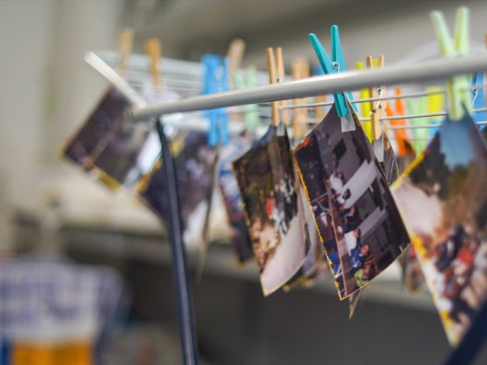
The real-world length of the yellow clothespin at column 453, row 51 comes to approximately seventy-nine millimetres.
